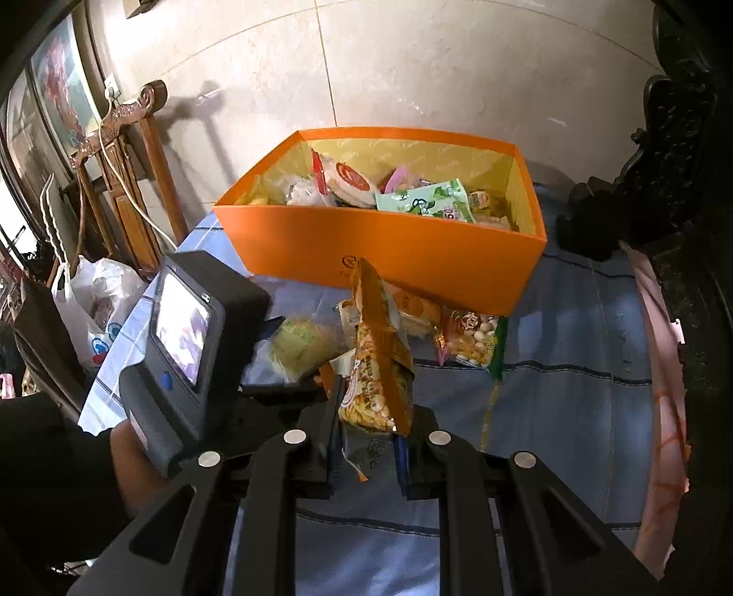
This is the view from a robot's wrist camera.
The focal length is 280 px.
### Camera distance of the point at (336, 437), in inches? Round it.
3 inches

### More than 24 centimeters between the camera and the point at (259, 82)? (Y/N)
Y

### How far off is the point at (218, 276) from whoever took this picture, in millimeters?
116 millimeters

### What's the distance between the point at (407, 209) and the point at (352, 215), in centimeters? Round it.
9 centimeters

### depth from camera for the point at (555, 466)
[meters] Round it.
0.19 meters

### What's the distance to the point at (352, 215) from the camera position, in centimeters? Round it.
23 centimeters

